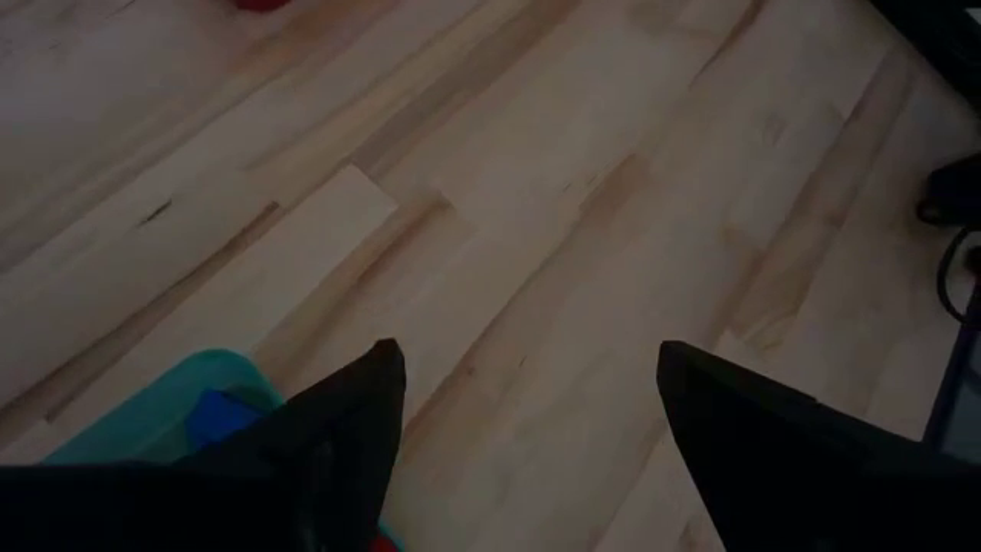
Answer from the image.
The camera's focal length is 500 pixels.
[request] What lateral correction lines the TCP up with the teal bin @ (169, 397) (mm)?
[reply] Left: 152 millimetres
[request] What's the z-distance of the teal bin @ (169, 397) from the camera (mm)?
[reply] 214 millimetres
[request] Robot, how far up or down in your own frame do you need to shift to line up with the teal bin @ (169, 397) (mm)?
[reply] Down: 66 millimetres
